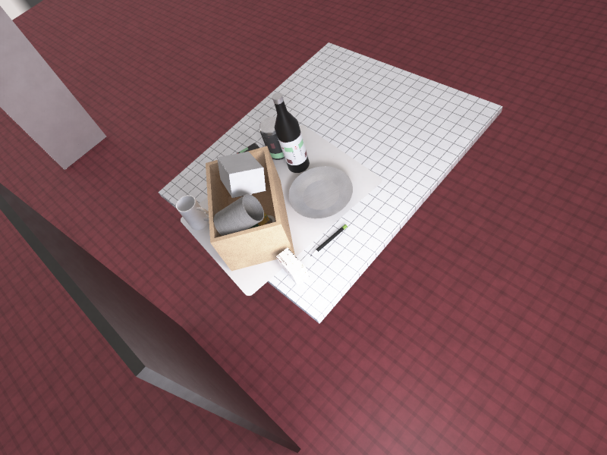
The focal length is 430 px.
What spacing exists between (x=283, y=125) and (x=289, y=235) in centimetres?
33.2

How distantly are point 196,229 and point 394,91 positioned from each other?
0.870 meters

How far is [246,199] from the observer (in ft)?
3.929

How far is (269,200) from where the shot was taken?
1415mm

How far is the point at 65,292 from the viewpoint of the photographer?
2341 mm

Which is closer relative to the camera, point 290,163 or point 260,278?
point 260,278

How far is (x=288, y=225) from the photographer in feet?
4.371

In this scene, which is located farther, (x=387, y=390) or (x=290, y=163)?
(x=387, y=390)

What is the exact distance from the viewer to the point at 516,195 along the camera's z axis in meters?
2.111

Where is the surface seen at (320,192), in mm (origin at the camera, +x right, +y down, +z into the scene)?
(55, -115, 1391)

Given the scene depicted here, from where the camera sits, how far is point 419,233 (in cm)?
210.2

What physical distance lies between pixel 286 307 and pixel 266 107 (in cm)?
92.5

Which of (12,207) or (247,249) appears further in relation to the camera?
(247,249)

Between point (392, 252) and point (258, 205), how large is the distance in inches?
41.36

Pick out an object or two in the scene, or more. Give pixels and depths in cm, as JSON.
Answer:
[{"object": "bottle", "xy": [290, 137], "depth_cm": 132.0}, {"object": "mug", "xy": [238, 215], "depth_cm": 114.6}, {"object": "box", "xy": [241, 174], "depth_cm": 117.7}]

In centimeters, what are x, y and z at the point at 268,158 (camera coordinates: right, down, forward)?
(-10.6, -20.9, 128.9)

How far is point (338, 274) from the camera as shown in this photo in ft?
4.019

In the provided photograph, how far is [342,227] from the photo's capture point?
4.247ft
